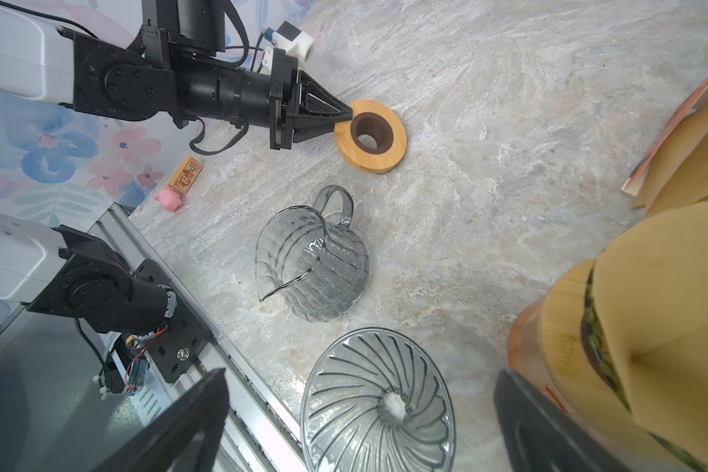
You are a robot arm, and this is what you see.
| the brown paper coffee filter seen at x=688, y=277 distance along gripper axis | 41 mm |
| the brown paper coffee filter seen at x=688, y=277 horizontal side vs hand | Right |
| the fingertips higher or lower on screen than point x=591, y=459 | Higher |
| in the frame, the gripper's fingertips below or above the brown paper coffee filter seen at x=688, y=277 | Below |
